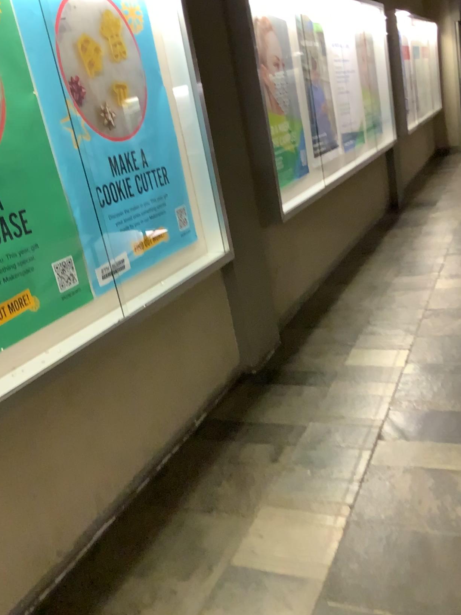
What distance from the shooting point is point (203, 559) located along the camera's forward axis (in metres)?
2.05

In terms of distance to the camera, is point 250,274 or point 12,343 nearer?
point 12,343

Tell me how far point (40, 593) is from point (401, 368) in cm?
203

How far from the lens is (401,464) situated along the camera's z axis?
2.35 meters

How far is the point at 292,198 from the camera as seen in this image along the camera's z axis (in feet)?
13.5

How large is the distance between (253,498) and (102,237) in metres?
1.18

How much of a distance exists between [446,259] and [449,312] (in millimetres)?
1138

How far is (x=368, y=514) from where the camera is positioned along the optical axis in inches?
83.2

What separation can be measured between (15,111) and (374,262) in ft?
11.9

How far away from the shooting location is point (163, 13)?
275cm

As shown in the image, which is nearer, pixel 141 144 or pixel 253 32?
pixel 141 144

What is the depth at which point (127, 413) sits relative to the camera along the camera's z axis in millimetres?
2483

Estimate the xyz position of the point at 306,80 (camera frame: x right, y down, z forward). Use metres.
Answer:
(0.58, -1.72, 4.49)

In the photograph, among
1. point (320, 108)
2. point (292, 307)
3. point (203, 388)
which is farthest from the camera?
point (320, 108)

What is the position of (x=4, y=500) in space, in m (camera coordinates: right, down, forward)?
(-0.72, 0.61, 1.88)

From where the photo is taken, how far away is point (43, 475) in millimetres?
2042

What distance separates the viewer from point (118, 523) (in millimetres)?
2368

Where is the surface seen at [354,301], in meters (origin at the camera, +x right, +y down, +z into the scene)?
(0.88, -0.04, 4.22)

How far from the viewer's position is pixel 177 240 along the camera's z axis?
2.81m

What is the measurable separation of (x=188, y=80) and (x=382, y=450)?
192 centimetres

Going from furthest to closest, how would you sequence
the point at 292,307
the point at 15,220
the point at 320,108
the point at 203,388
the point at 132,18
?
the point at 320,108, the point at 292,307, the point at 203,388, the point at 132,18, the point at 15,220

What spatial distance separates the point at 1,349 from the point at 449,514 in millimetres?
1596

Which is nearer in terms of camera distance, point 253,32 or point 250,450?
point 250,450
